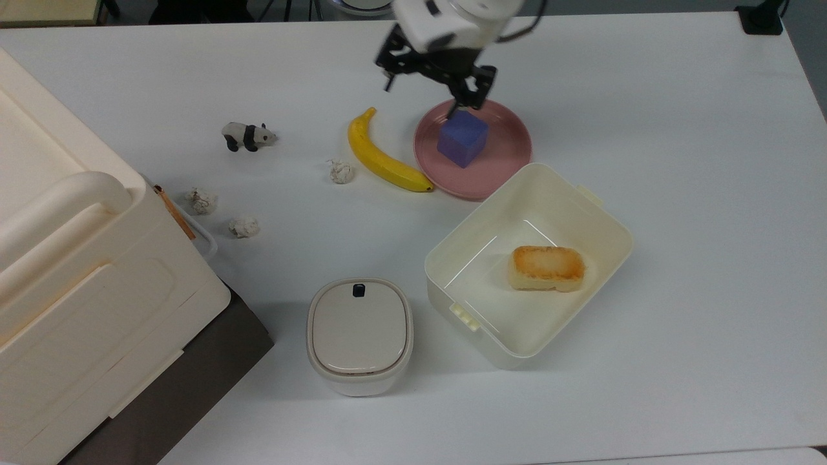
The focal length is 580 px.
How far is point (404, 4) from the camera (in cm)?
58.7
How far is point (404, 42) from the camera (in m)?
0.699
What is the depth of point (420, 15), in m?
0.584
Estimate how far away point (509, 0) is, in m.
0.574
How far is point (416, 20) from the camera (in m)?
0.582
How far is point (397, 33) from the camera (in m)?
0.689
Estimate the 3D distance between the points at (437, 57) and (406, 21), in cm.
8.3
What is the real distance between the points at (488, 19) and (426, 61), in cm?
12.9
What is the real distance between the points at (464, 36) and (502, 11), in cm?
4.6
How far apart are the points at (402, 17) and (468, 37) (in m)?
0.073
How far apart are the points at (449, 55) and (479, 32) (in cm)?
5.6
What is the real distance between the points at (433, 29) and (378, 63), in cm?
16.1
